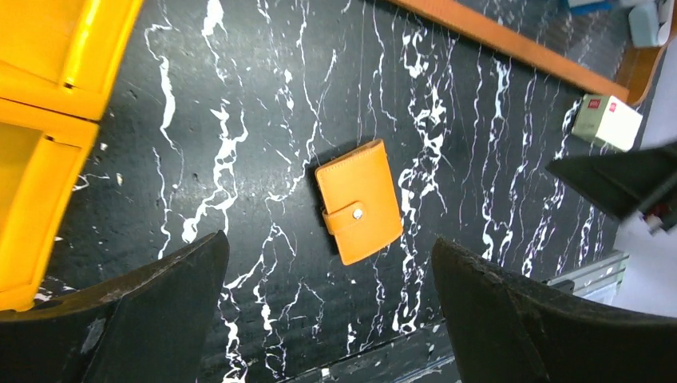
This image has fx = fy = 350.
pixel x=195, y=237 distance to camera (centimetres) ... 27.9
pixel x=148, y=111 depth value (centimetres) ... 24.0
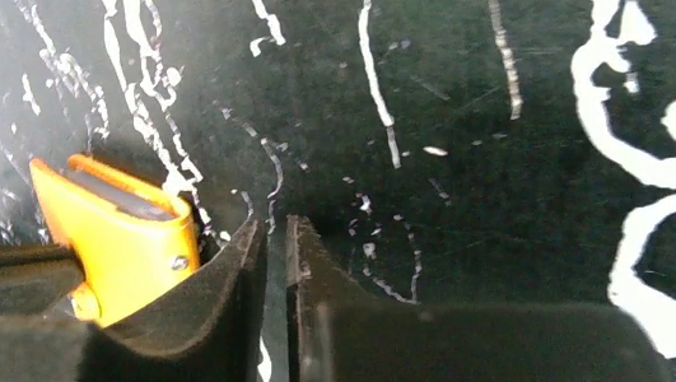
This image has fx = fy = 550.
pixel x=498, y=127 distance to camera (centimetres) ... 10.7
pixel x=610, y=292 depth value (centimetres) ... 11.1
